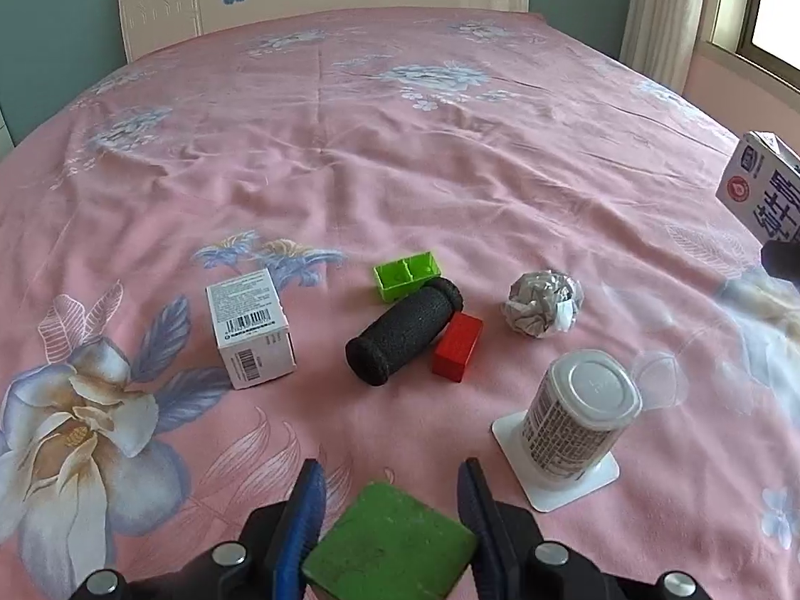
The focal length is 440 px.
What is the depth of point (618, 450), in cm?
23.5
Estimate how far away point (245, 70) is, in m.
0.82
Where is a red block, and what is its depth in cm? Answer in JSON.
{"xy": [458, 356], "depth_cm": 26.3}
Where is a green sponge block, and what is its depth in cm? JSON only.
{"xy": [391, 565], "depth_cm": 8.5}
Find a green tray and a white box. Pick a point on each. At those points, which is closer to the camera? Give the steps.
Green tray: pixel (408, 275), depth ~ 30.3 cm
White box: pixel (252, 337), depth ~ 24.1 cm
Comparison: 24.1 < 30.3
Closer: white box
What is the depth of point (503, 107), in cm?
57.0
